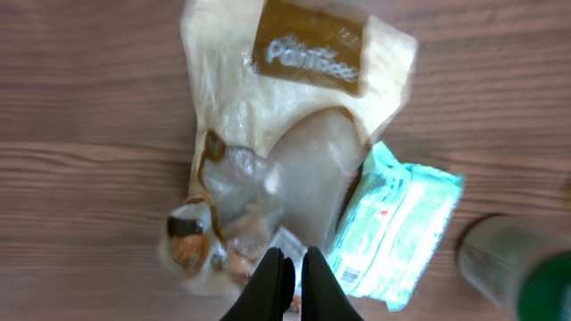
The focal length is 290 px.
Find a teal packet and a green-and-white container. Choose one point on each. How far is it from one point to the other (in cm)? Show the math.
Teal packet: pixel (397, 214), depth ≈ 20.8 cm
Green-and-white container: pixel (514, 259), depth ≈ 19.7 cm
Difference across the image ≈ 8.2 cm
Depth difference = 20.8 - 19.7 = 1.1 cm
Distance = sqrt(difference across the image^2 + depth difference^2) = sqrt(8.2^2 + 1.1^2) = 8.3 cm
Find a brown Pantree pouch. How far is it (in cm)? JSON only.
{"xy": [300, 63], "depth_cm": 19.8}
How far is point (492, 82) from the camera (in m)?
0.219
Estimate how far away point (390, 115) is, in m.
0.218
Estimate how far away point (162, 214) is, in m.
0.222
